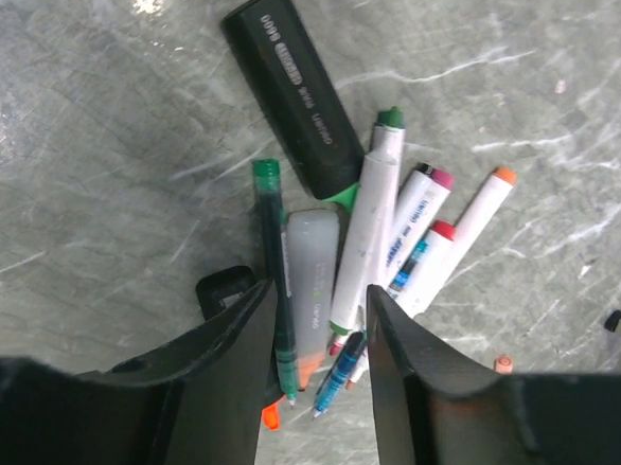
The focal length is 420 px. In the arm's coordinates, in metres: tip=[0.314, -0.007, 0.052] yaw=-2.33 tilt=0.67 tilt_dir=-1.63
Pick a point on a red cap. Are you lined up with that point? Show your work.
Red cap: at (443, 229)
Where the gripper would land, going straight down: (284, 254)
Offset right in the picture ~ 0.093 m
Offset up in the picture ~ -0.011 m (as if seen from straight overhead; perspective puts the point's pixel above the landing spot)
Picture right, in the arm's axes = (cos(yaw), sin(yaw)) = (cos(-2.33), sin(-2.33)) = (-0.688, -0.725)
Picture up, in the arm's axes = (-sin(yaw), cos(yaw)) = (0.725, -0.688)
Move = offset right * picture right + offset up * picture up = 0.093 * (-0.688, -0.725) + (-0.011) * (0.725, -0.688) = (-0.072, -0.060) m
New position = tip + move = (0.314, -0.007) + (-0.072, -0.060) = (0.242, -0.067) m
Length of the move = sqrt((-0.072)**2 + (-0.060)**2) = 0.094 m
Lined up (within 0.02 m)? 0.094 >= 0.02, so no
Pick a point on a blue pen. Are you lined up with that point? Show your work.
Blue pen: at (356, 343)
Where the gripper would land, going straight down: (284, 254)
Offset right in the picture ~ 0.041 m
Offset up in the picture ~ -0.071 m
Picture right, in the arm's axes = (cos(yaw), sin(yaw)) = (cos(-2.33), sin(-2.33)) = (-0.688, -0.725)
Picture up, in the arm's axes = (-sin(yaw), cos(yaw)) = (0.725, -0.688)
Move = offset right * picture right + offset up * picture up = 0.041 * (-0.688, -0.725) + (-0.071) * (0.725, -0.688) = (-0.080, 0.019) m
New position = tip + move = (0.314, -0.007) + (-0.080, 0.019) = (0.234, 0.012) m
Length of the move = sqrt((-0.080)**2 + 0.019**2) = 0.082 m
Lined up (within 0.02 m)? 0.082 >= 0.02, so no
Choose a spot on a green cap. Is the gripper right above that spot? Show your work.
Green cap: at (267, 168)
Where the gripper would land, going straight down: (284, 254)
Offset right in the picture ~ -0.004 m
Offset up in the picture ~ 0.036 m
Picture right, in the arm's axes = (cos(yaw), sin(yaw)) = (cos(-2.33), sin(-2.33)) = (-0.688, -0.725)
Picture up, in the arm's axes = (-sin(yaw), cos(yaw)) = (0.725, -0.688)
Move = offset right * picture right + offset up * picture up = -0.004 * (-0.688, -0.725) + 0.036 * (0.725, -0.688) = (0.029, -0.022) m
New position = tip + move = (0.314, -0.007) + (0.029, -0.022) = (0.343, -0.029) m
Length of the move = sqrt(0.029**2 + (-0.022)**2) = 0.036 m
Lined up (within 0.02 m)? 0.036 >= 0.02, so no
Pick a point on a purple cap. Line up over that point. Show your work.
Purple cap: at (441, 177)
Where the gripper would land, going straight down: (284, 254)
Offset right in the picture ~ 0.085 m
Offset up in the picture ~ 0.020 m
Picture right, in the arm's axes = (cos(yaw), sin(yaw)) = (cos(-2.33), sin(-2.33)) = (-0.688, -0.725)
Picture up, in the arm's axes = (-sin(yaw), cos(yaw)) = (0.725, -0.688)
Move = offset right * picture right + offset up * picture up = 0.085 * (-0.688, -0.725) + 0.020 * (0.725, -0.688) = (-0.044, -0.075) m
New position = tip + move = (0.314, -0.007) + (-0.044, -0.075) = (0.270, -0.082) m
Length of the move = sqrt((-0.044)**2 + (-0.075)**2) = 0.087 m
Lined up before the move (within 0.02 m)? 0.087 >= 0.02, so no
